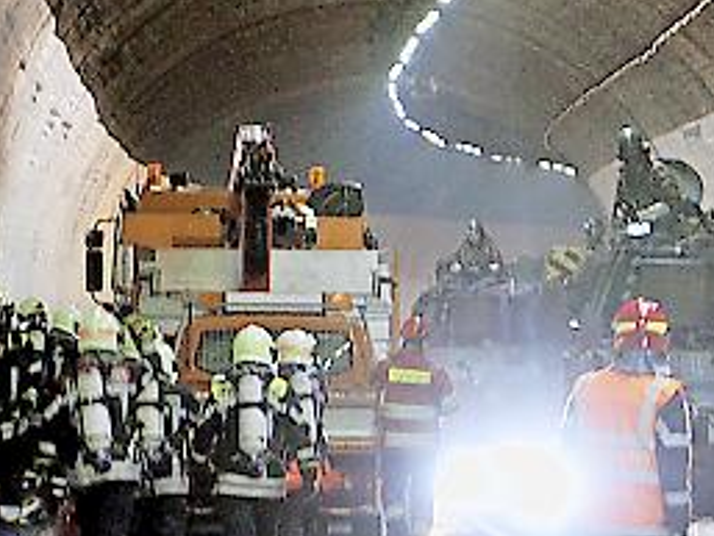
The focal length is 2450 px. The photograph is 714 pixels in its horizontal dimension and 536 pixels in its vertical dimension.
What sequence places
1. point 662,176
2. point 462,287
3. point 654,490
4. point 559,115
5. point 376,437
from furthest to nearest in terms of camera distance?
point 559,115, point 462,287, point 662,176, point 376,437, point 654,490

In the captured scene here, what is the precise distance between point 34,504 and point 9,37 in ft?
11.5

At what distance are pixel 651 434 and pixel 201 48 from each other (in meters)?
21.0

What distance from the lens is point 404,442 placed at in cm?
1765

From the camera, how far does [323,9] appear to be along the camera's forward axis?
31.5m

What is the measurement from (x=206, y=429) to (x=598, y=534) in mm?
4694

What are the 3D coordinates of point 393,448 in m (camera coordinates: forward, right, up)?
(17.70, 0.26, -1.30)

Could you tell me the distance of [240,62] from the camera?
34450 millimetres

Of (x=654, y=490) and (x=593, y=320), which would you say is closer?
(x=654, y=490)

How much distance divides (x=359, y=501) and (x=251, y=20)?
1309 cm

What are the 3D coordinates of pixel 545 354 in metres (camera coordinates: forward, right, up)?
(21.77, 1.68, -0.77)

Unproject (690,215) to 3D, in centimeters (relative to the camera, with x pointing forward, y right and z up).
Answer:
(2140, 293, 47)

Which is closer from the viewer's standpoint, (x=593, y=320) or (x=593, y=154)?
(x=593, y=320)

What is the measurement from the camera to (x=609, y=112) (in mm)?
34736

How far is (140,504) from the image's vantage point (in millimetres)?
16245

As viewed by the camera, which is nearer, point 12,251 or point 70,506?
point 70,506

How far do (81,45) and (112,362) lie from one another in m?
9.70

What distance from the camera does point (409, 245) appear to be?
4402 centimetres

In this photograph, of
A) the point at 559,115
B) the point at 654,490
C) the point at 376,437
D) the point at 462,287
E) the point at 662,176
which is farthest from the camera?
the point at 559,115

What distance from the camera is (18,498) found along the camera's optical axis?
17868mm

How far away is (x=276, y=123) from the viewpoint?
41973 millimetres

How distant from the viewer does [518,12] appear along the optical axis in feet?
100

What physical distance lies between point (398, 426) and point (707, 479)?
2282 mm
